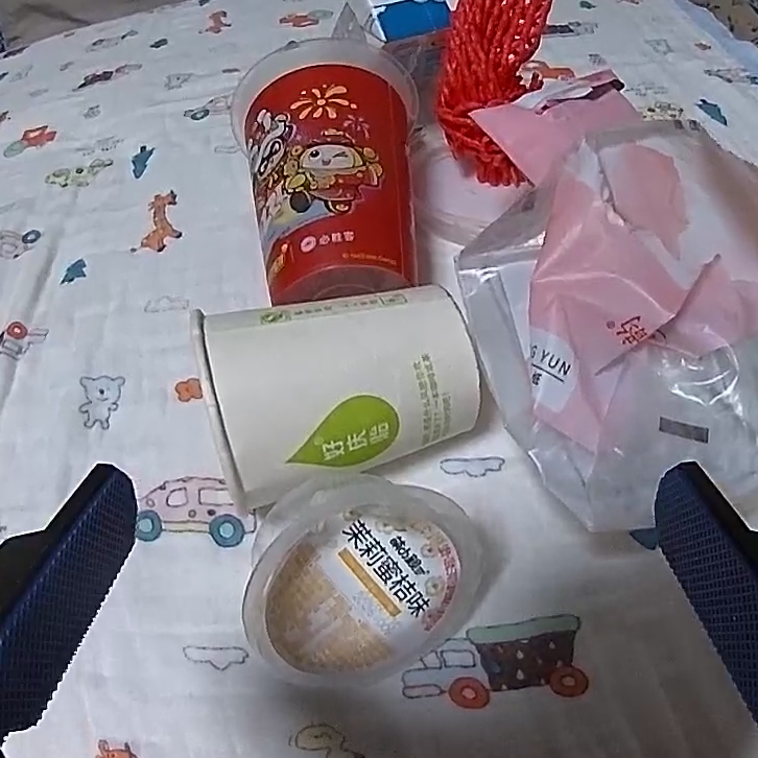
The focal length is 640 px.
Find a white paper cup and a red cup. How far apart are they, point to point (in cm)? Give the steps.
White paper cup: pixel (330, 386), depth ≈ 18.5 cm
Red cup: pixel (325, 113), depth ≈ 25.6 cm
Gap across the image ≈ 10.1 cm
Depth gap = 25.6 - 18.5 = 7.1 cm
Straight-line distance = √(gap across the image² + depth gap²) = √(10.1² + 7.1²) = 12.3 cm
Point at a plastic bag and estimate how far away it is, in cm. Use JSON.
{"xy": [655, 315], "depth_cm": 15.9}
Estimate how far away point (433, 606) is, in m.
0.17
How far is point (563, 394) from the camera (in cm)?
16.5
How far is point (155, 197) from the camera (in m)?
0.35
